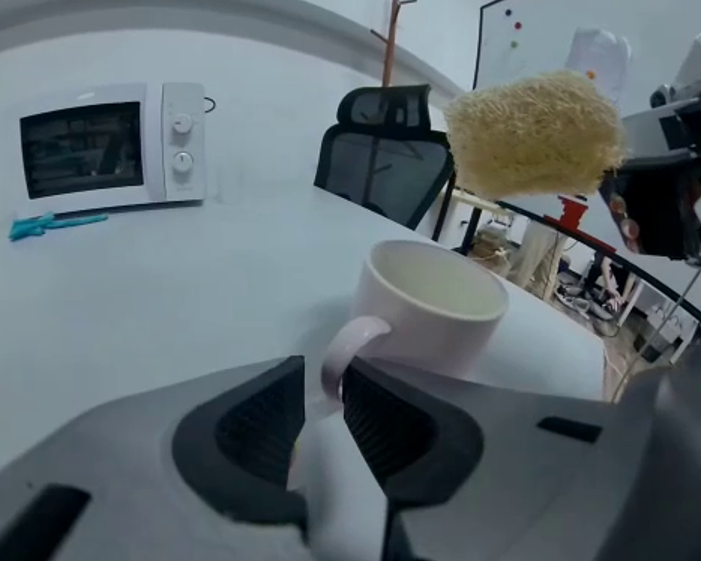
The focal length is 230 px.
Question: Checking: how far is pixel <418, 159> from my camera right now? Tell me briefly.
Answer: 580 millimeters.

Question: How far away from the viewer does pixel <529, 236> sit? Tell me briefly.
Answer: That's 1240 millimeters.

Question: Which is closer to where the photo was taken from, pixel <155, 63> or pixel <330, 443>? Tell me briefly.
Answer: Pixel <330, 443>, by the look of it.

